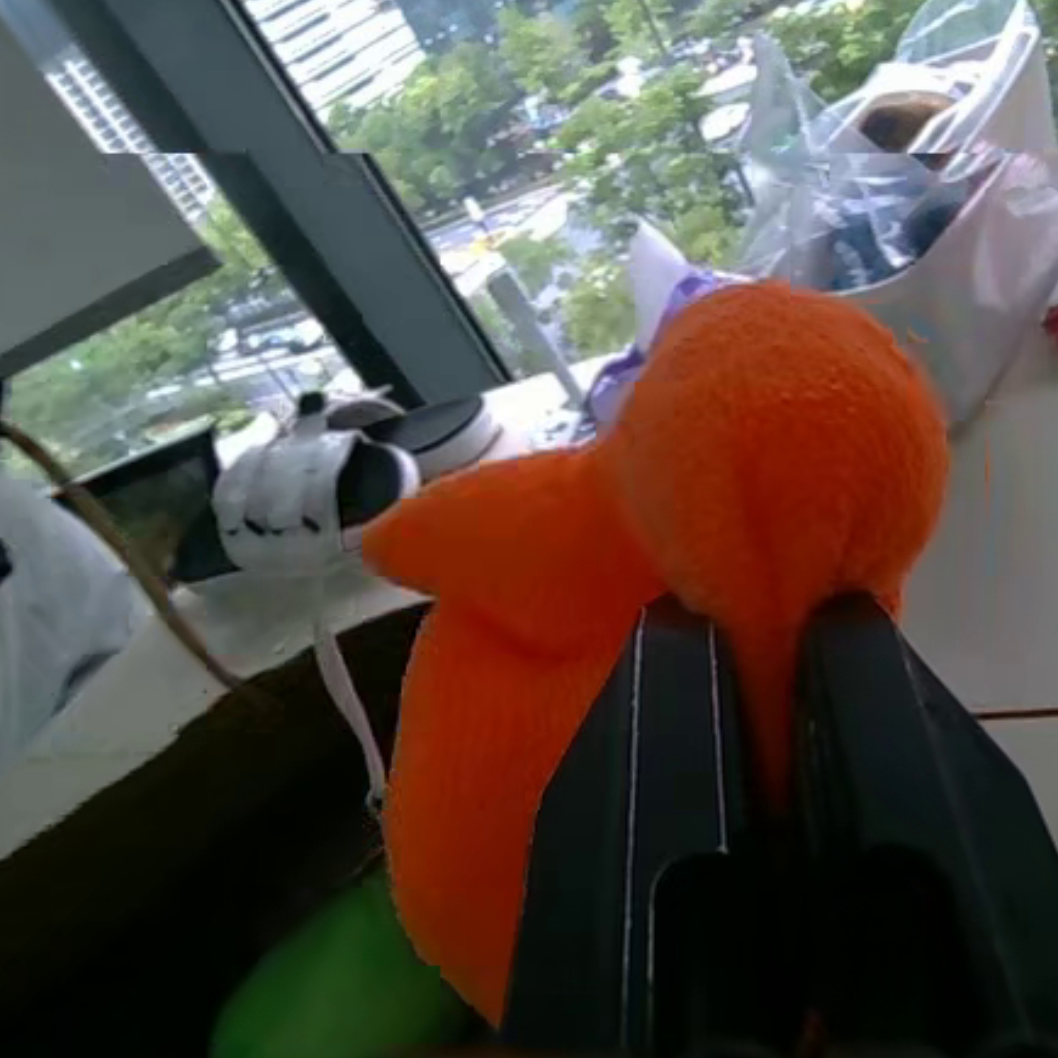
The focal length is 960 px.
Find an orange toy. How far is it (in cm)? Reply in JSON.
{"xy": [762, 482], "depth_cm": 8.6}
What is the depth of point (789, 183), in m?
0.453
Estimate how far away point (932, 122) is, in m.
0.456
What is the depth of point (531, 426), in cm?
67.1
